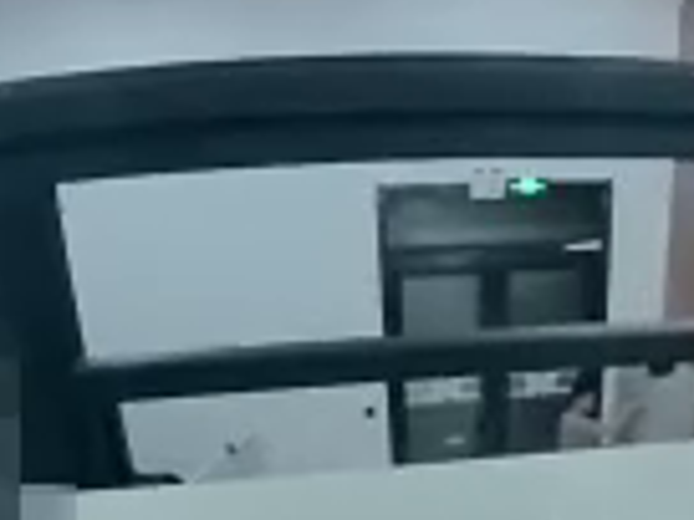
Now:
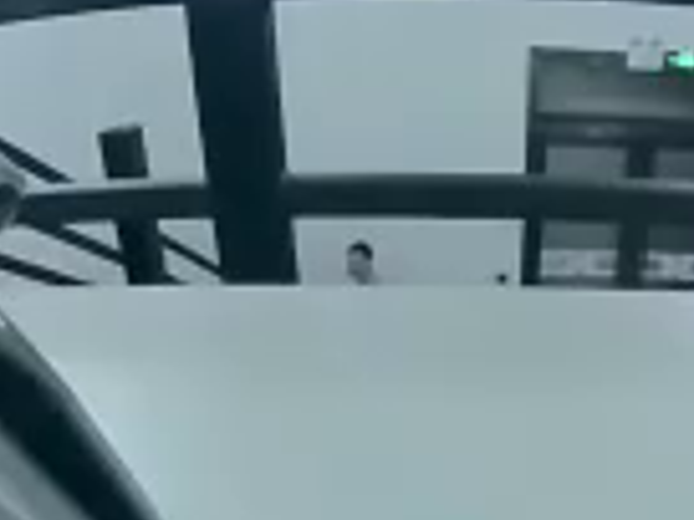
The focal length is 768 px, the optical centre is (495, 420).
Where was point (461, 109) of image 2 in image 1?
[314, 254]
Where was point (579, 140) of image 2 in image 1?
[434, 271]
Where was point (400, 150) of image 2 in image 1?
[256, 299]
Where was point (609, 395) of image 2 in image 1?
out of view
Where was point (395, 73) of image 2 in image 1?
[245, 224]
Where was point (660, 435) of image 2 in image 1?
out of view
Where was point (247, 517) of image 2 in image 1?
out of view
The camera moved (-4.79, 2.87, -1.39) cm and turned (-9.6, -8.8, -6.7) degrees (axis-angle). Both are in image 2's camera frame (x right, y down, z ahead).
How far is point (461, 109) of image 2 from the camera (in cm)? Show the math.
Same point in image 1: (314, 254)
Lens distortion: too large to triangulate
Depth by eye ≈ 532.0 cm
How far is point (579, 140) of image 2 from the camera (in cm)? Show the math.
Same point in image 1: (434, 271)
Lens distortion: too large to triangulate
Depth by eye ≈ 562.6 cm
